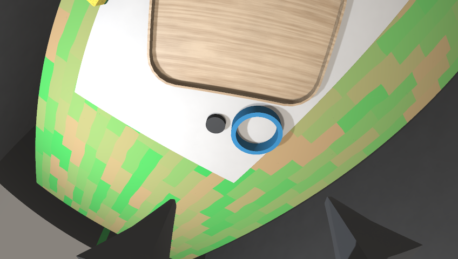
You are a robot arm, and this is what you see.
how much further does the gripper need to advance to be level with the tray at (244, 46)
[meters] -> 0.273
From the wrist camera view, how far is the cap at (215, 123) from the fingertips, in meters? -> 0.300
How far is the roll of tape at (258, 146) from my fingertips, in meters? -> 0.322
The distance from the gripper fingertips to pixel (170, 44) is what, in meters? -> 0.301
How much do the fingers need to go left or right to get in line with pixel (192, 76), in meters? Use signs: + is right. -> -0.078
